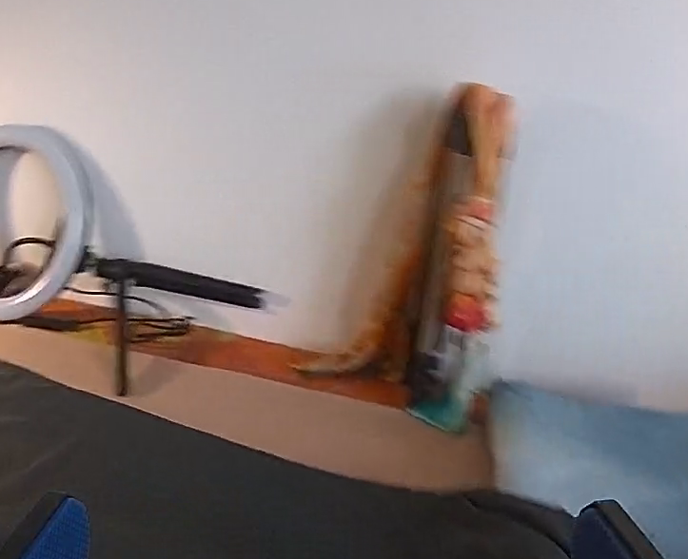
Question: Need the farther of the folded blue cloth near [625, 475] and the spot at [322, 541] from the camera.
Answer: folded blue cloth near [625, 475]

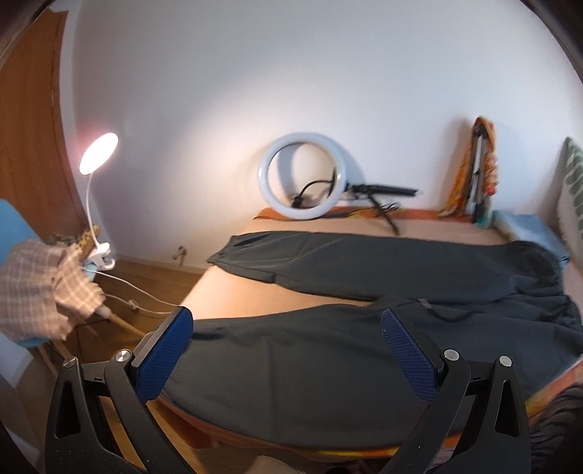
Question: Need the farther of the bed near [277, 306] and the spot at [150, 104] from the camera.
Answer: spot at [150, 104]

